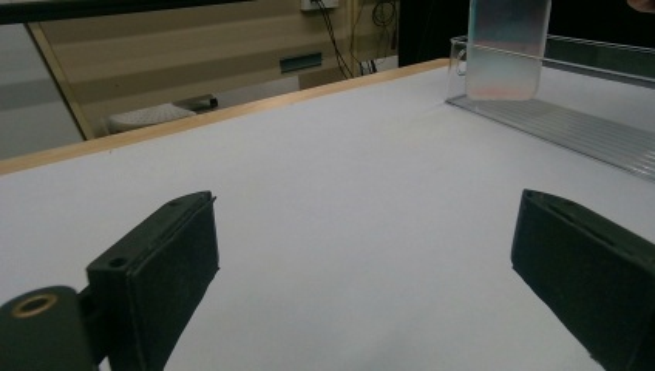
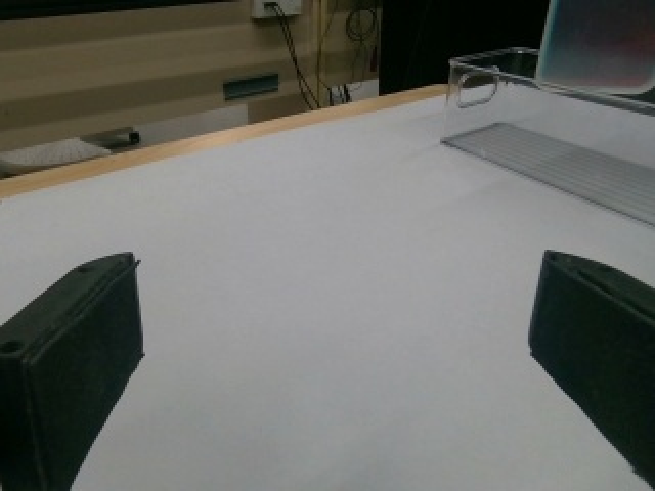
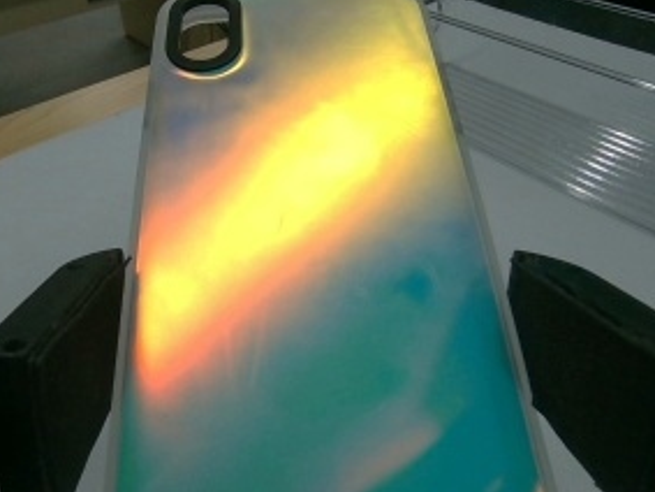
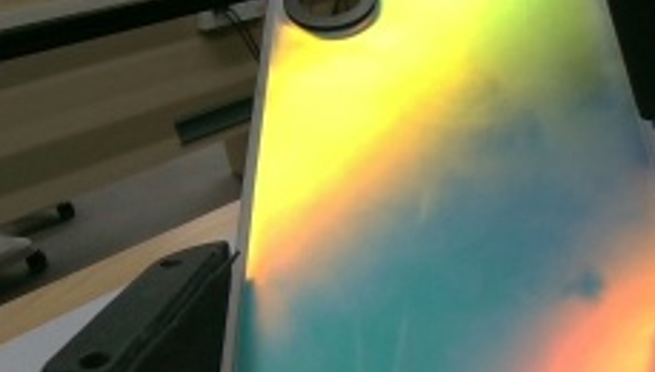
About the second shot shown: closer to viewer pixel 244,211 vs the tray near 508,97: Pixel 244,211
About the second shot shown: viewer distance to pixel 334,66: 1607 millimetres
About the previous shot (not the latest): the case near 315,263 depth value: 87 millimetres
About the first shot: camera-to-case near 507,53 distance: 325 millimetres
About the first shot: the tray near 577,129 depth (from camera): 337 millimetres
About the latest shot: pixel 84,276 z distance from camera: 501 millimetres
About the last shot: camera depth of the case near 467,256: 85 millimetres
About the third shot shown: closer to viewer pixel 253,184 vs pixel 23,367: Pixel 23,367
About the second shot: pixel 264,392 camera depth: 187 millimetres
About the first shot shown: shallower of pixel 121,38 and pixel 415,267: Pixel 415,267
